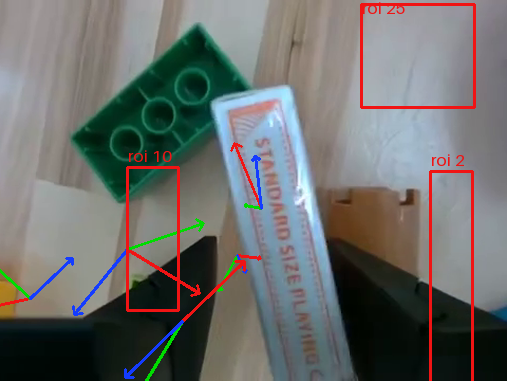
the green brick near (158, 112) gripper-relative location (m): 0.041 to the left, 0.038 up and 0.036 forward
